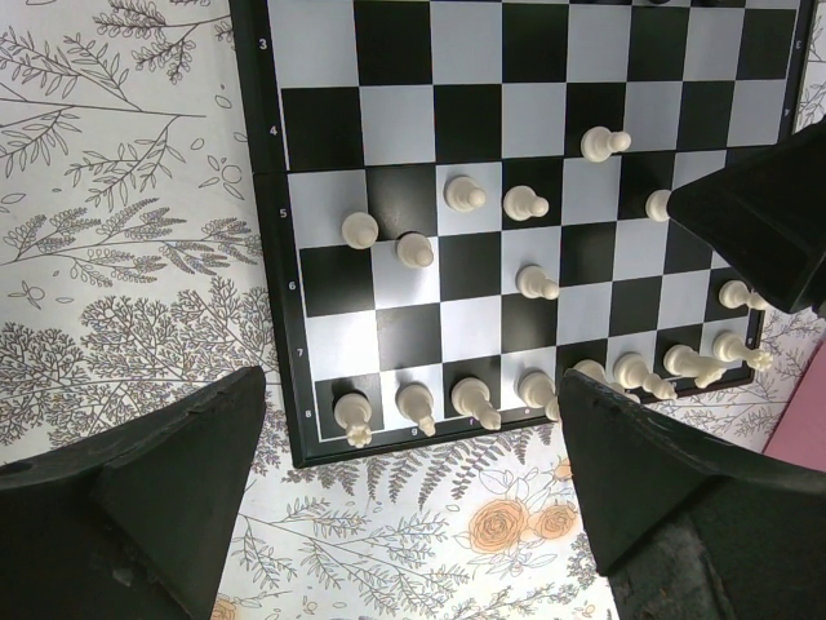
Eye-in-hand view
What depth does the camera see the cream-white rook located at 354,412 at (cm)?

23.7 cm.

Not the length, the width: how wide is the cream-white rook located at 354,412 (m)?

0.016 m.

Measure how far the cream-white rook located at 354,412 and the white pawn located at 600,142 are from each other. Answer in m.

0.170 m.

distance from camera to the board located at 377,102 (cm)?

21.0 cm.

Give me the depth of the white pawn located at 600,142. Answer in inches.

9.1 in.

